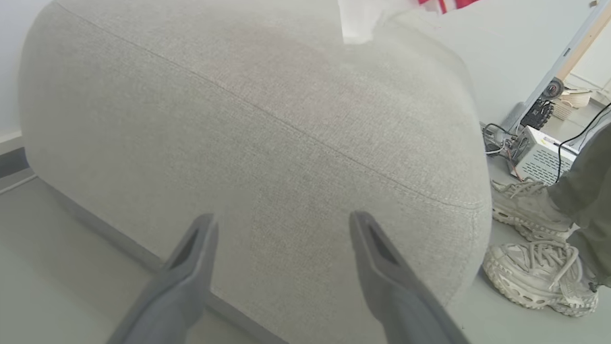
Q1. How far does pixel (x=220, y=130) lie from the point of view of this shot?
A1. The range from the camera to pixel (x=220, y=130) is 11.4 inches.

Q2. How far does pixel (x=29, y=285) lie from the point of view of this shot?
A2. The range from the camera to pixel (x=29, y=285) is 16.1 inches.

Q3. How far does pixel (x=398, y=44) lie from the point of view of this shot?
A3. The range from the camera to pixel (x=398, y=44) is 22.5 inches.

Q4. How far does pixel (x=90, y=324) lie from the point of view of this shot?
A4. The range from the camera to pixel (x=90, y=324) is 15.7 inches.

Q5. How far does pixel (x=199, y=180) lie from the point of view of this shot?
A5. The range from the camera to pixel (x=199, y=180) is 11.9 inches.

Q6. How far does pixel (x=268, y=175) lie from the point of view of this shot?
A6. The range from the camera to pixel (x=268, y=175) is 11.1 inches.

